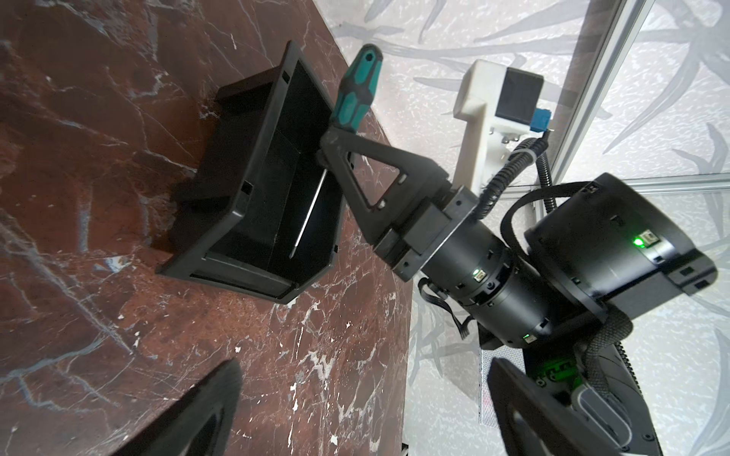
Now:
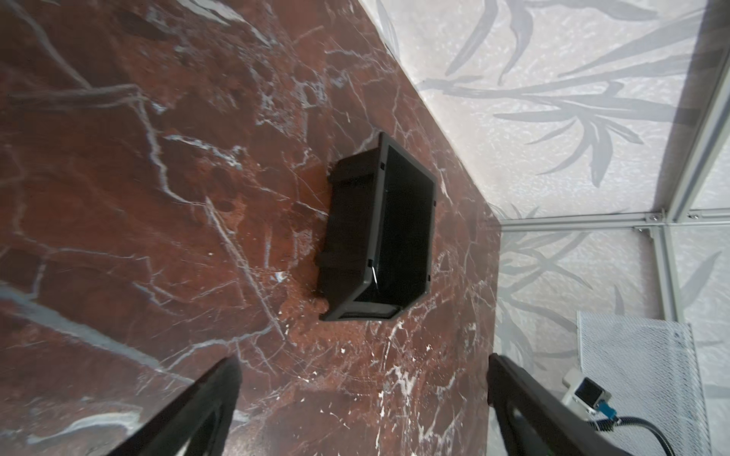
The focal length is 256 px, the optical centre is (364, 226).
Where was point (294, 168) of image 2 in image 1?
[134, 97]
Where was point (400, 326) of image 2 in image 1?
[316, 307]
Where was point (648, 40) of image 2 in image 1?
[549, 13]
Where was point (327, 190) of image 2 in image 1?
[202, 139]
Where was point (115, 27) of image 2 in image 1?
out of view
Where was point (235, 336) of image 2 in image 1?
[15, 369]
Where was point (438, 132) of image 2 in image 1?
hidden
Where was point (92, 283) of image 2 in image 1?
out of view
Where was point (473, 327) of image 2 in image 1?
[393, 296]
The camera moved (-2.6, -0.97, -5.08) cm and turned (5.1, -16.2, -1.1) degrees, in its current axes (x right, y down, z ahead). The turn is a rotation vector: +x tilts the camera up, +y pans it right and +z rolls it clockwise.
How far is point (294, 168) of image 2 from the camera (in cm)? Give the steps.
In image 1: (134, 97)
Lens distortion: small, but non-square pixels can throw off triangulation
Depth by eye ≈ 26.5 cm
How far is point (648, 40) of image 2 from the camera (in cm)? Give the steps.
In image 1: (549, 13)
Lens distortion: small, but non-square pixels can throw off triangulation
Depth by eye ≈ 35.4 cm
